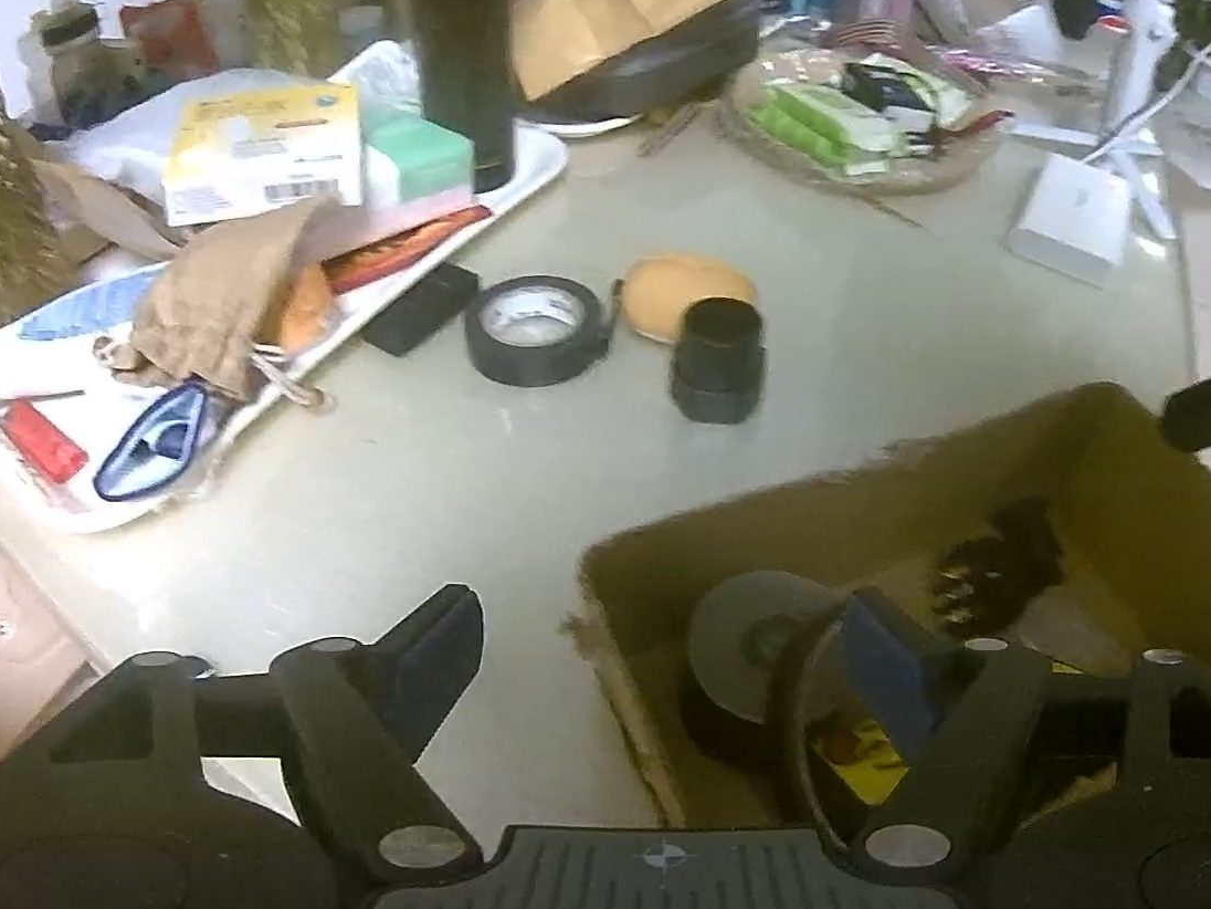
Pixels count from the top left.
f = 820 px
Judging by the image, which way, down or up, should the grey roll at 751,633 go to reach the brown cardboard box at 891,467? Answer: up
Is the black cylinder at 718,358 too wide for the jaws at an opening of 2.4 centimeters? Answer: yes
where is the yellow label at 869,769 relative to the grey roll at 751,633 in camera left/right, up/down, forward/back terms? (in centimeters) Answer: 3.5 centimeters to the right / 3.9 centimeters down / 2.6 centimeters back
